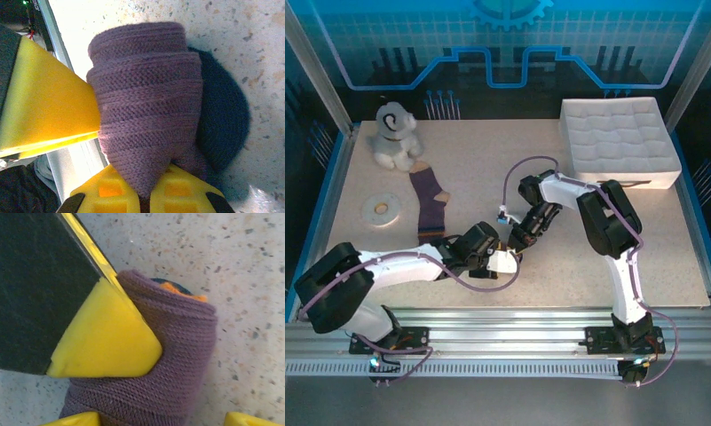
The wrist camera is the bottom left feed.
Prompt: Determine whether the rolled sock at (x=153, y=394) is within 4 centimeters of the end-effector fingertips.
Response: yes

